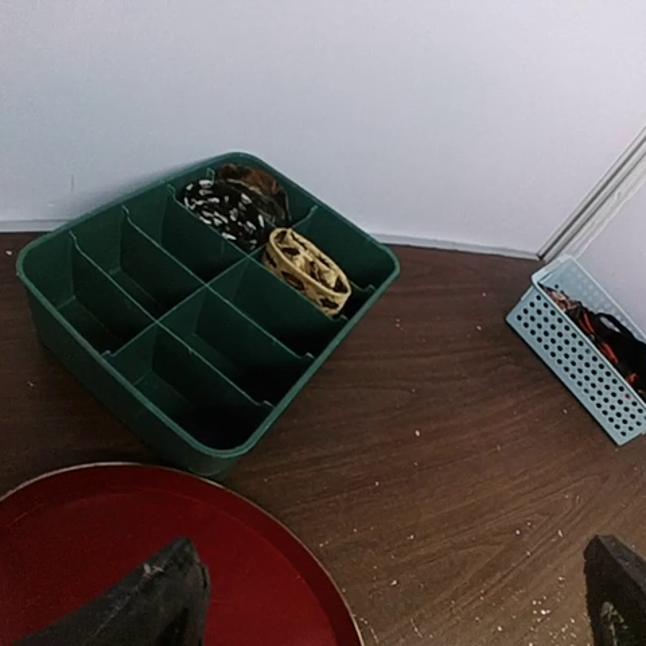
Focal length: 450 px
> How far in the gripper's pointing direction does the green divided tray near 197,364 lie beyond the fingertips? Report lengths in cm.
21.0
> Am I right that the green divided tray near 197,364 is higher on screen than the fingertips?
yes
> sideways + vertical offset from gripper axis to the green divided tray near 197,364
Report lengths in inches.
5.8 left, 2.5 down
